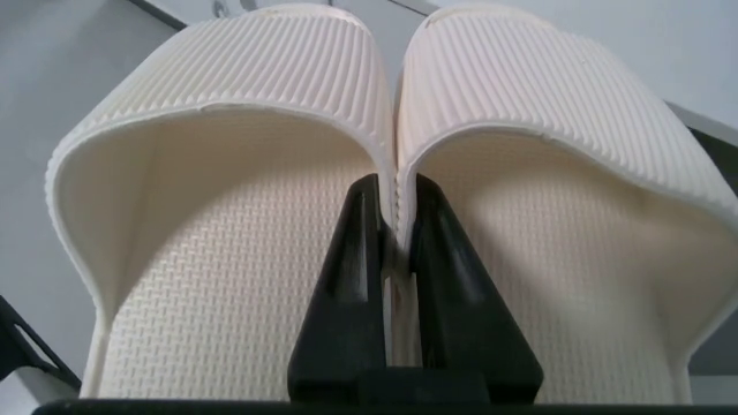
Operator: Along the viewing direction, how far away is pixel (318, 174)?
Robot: About 13.3 cm.
